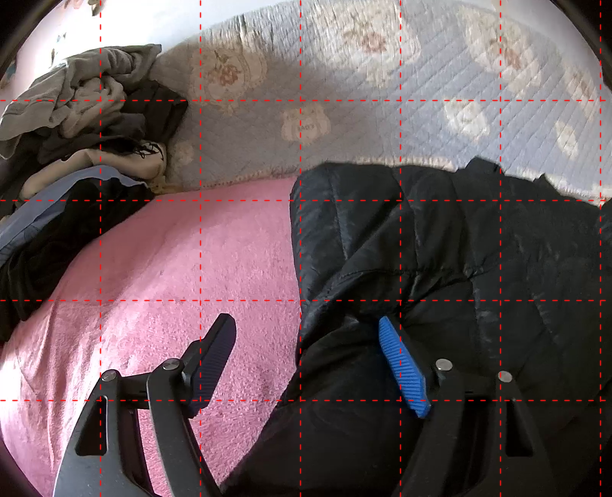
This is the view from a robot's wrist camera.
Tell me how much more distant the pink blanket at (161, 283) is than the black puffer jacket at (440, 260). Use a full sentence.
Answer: How much farther the pink blanket at (161, 283) is than the black puffer jacket at (440, 260) from the camera: 2.5 inches.
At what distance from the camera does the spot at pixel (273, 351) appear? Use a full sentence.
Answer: The image puts the spot at pixel (273, 351) at a depth of 4.9 inches.
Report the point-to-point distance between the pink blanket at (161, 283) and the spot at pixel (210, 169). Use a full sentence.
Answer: The real-world distance between the pink blanket at (161, 283) and the spot at pixel (210, 169) is approximately 12.6 inches.
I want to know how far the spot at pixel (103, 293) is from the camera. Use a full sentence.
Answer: The spot at pixel (103, 293) has a depth from the camera of 7.1 inches.
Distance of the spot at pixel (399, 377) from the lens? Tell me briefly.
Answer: The spot at pixel (399, 377) sits 3.0 inches from the camera.
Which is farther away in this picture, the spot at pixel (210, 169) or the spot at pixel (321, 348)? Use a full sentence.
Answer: Comparing the spot at pixel (210, 169) with the spot at pixel (321, 348), the object at greater depth is the spot at pixel (210, 169).
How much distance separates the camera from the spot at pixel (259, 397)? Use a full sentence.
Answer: From the viewpoint of this photo, the spot at pixel (259, 397) is 4.1 inches away.
